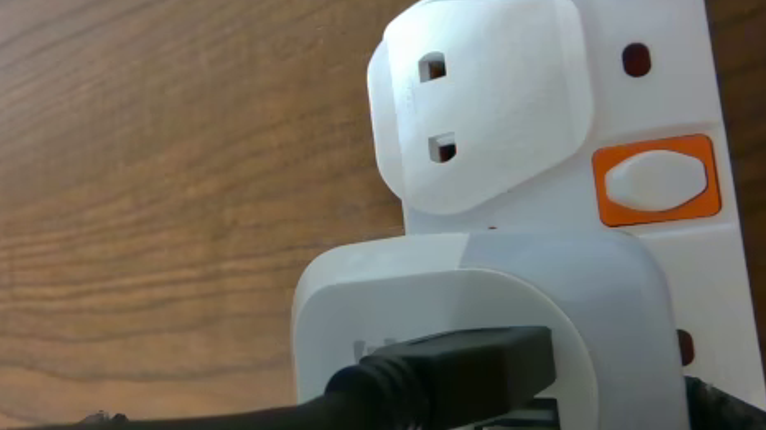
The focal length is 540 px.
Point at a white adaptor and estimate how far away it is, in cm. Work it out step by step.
Location: (546, 96)
Opposite edges: (300, 281), (736, 214)
Apparent size = sqrt((736 - 300)^2 + (281 - 214)^2) = 441 px
Real size: about 8.2 cm
Distance from the camera = focal length * real size / apparent size = 540 * 8.2 / 441 = 10.0 cm
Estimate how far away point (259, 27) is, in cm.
17.7
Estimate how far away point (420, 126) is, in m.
0.12
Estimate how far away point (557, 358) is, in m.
0.07
